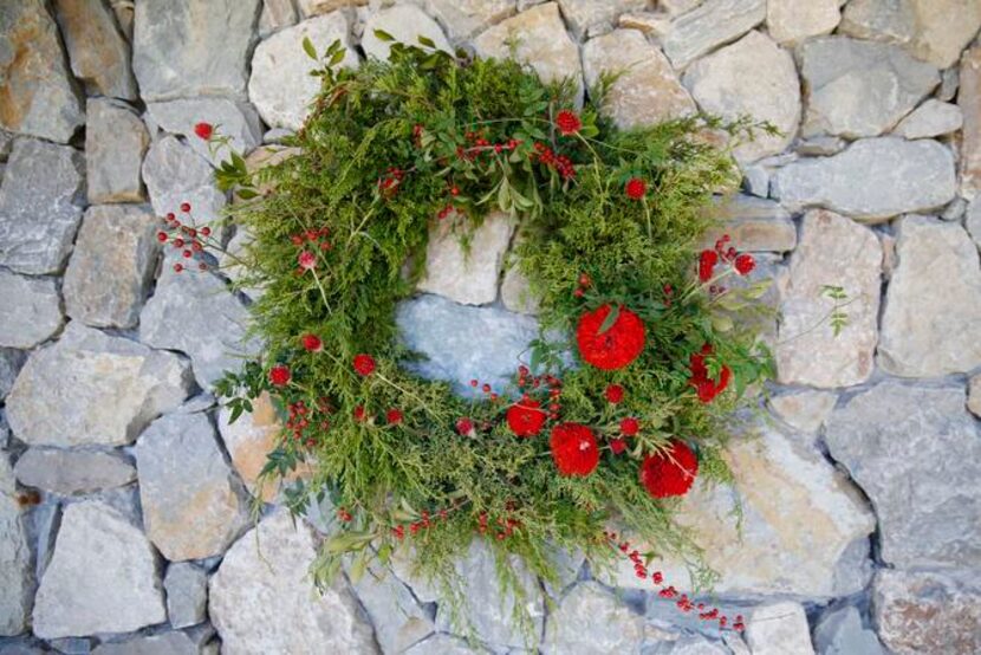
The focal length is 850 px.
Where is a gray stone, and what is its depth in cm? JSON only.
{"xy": [879, 175], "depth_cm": 92.8}
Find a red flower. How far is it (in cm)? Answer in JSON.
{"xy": [610, 339], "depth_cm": 82.0}
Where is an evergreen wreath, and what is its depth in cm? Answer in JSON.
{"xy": [582, 278], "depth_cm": 88.3}
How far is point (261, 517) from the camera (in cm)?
107.2
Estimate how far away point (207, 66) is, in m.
1.03
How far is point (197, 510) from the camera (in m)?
1.07
